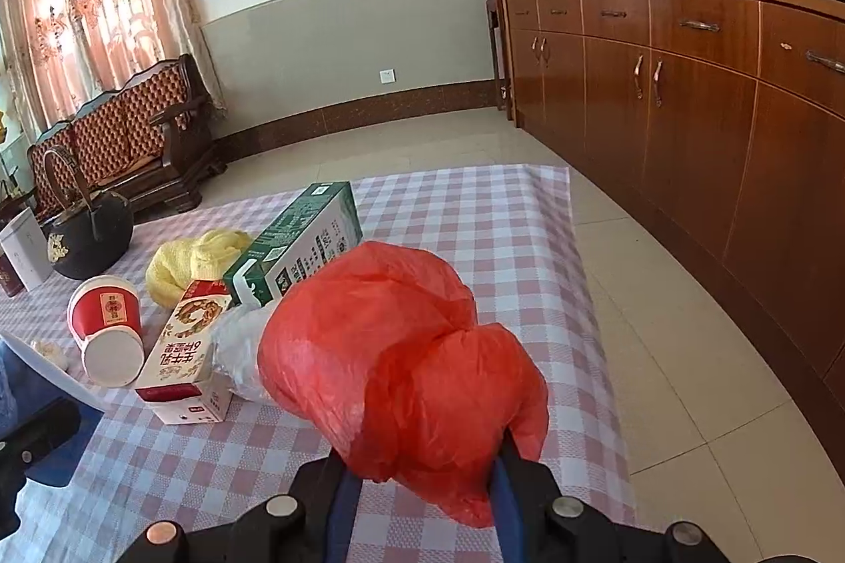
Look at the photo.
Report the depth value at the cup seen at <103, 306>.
24.9 centimeters, roughly.

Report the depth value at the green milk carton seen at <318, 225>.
27.6 centimeters, roughly.

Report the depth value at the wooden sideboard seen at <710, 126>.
67.3 centimeters, roughly.

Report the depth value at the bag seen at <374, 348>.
9.4 centimeters, roughly.

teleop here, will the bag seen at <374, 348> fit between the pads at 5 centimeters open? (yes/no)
no

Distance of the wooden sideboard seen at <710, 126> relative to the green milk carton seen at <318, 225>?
Around 91.3 centimeters, point to point.

